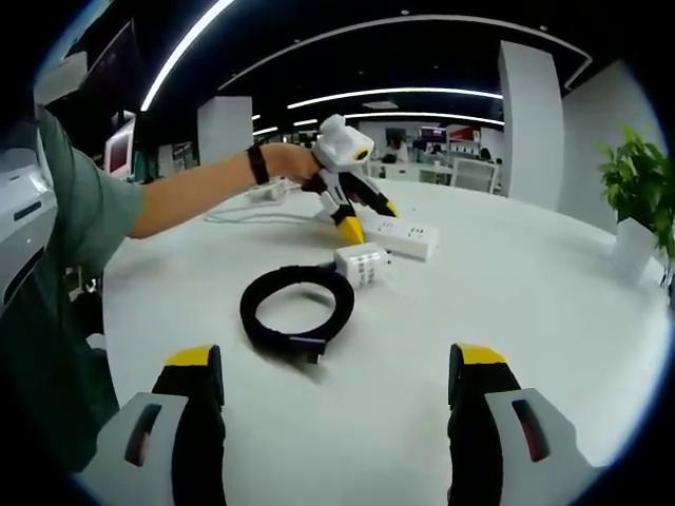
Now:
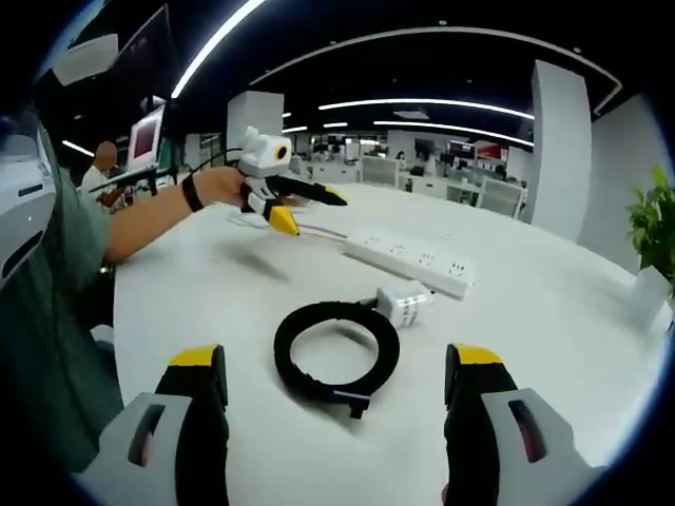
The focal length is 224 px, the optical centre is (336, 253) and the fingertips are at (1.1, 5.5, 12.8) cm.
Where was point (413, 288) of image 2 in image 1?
[367, 248]
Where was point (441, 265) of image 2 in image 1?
[400, 230]
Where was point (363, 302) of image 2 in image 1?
[322, 265]
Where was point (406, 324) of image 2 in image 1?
[365, 282]
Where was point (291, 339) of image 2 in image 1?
[256, 305]
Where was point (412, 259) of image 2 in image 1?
[372, 228]
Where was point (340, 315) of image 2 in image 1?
[301, 279]
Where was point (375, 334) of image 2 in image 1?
[333, 291]
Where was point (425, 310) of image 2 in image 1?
[383, 269]
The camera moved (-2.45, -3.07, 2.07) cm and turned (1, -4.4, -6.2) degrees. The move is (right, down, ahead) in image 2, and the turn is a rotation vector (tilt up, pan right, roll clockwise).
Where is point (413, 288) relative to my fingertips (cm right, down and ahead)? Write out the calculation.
Same point in image 1: (367, 248)
Lens distortion: small
Corrected for the turn = (367, 248) rotated by (-1, 4.4, 6.2) degrees = (385, 256)
Parallax in y = 256 - 288 = -32 px
Pixels from centre = 256 - 253 = 3 px
Depth = (focal length · move down - pixels from centre · move ahead) / parallax = (224 · (-3.07) - 3 · 2.07) / (-32) = (-687.68 - 6.21) / (-32) = -693.89 / (-32) = 21.7 cm
Right of the camera ≈ 7.8 cm
Down from the camera ≈ 3.6 cm
Offset = (right, down, depth) - fingertips = (7.8, 3.6, 21.7) - (1.1, 5.5, 12.8) = (6.7, -1.9, 8.9) cm
Would closing now pinch that exact spot? no
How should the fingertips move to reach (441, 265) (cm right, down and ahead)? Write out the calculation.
Same point in image 1: (400, 230)
Lens distortion: too large to triangulate
Depth ≈ 27.5 cm
Right of the camera ≈ 13.9 cm
Down from the camera ≈ 1.6 cm
Offset = (right, down, depth) - fingertips = (13.9, 1.6, 27.5) - (1.1, 5.5, 12.8) = (12.8, -3.9, 14.7) cm
Would closing now pinch that exact spot? no
